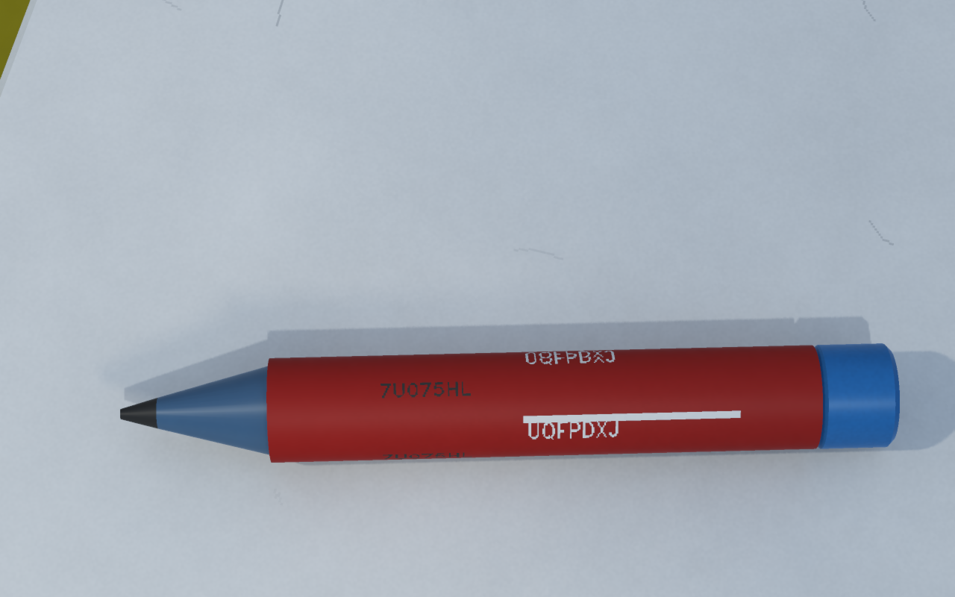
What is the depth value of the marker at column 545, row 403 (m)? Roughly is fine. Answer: 0.36m
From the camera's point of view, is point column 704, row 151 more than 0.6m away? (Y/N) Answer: N
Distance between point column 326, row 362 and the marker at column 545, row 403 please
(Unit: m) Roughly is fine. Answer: 0.04m
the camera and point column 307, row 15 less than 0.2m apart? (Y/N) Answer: N
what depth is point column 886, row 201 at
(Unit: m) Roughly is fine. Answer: 0.40m
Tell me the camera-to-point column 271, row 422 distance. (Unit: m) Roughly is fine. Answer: 0.36m
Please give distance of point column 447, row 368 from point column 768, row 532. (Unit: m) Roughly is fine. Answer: 0.06m
